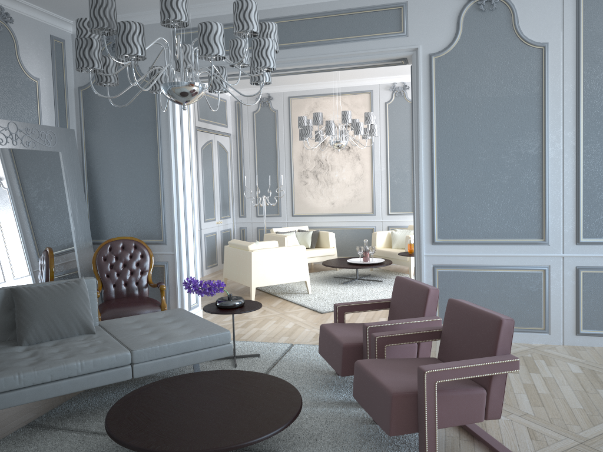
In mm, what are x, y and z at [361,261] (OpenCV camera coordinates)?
(757, 561, 6550)

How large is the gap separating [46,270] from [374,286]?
3516 millimetres

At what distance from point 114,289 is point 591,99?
3.94 m

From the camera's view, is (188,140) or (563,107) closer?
(563,107)

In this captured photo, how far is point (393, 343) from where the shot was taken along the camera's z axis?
8.62 feet

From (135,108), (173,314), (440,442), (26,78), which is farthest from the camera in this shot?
(135,108)

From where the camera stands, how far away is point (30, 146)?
4.17 m

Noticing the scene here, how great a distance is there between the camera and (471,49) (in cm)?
385

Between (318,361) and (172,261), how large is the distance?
173cm

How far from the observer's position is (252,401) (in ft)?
7.90

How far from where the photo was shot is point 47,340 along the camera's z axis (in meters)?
3.01

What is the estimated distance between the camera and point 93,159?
4.77 metres

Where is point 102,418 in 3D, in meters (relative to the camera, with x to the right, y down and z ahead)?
(-1.07, 1.08, 2.81)

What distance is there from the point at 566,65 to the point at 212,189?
200 inches

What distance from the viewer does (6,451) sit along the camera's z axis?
2.48 m

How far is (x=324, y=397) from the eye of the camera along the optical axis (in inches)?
118

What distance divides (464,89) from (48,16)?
11.4ft

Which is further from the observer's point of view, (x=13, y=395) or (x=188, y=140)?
(x=188, y=140)

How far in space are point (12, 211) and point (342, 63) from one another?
2771 millimetres

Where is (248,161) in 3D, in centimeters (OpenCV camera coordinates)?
(-84, -87, 824)

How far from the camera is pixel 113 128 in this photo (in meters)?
4.69

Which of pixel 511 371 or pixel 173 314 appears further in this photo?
pixel 173 314

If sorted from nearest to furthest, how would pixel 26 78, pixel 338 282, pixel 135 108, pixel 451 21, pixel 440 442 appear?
pixel 440 442, pixel 451 21, pixel 26 78, pixel 135 108, pixel 338 282
